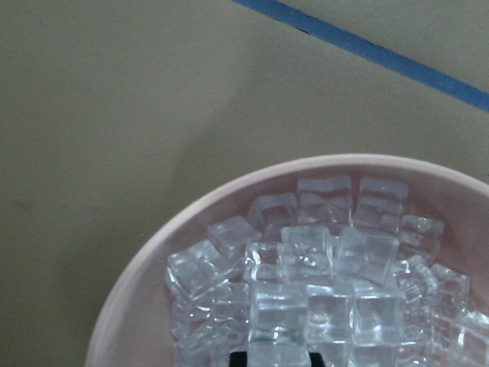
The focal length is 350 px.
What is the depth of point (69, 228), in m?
0.228
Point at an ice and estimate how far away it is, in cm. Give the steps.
Pixel: (272, 212)
Opposite edges: (272, 195), (272, 240)
Size in pixels = 240 - 195 = 45 px
Real size ~ 2.3 cm
Distance = focal length * real size / size in pixels = 350 * 2.3 / 45 = 17.9 cm
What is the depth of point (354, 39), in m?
0.210
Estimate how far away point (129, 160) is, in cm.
22.2
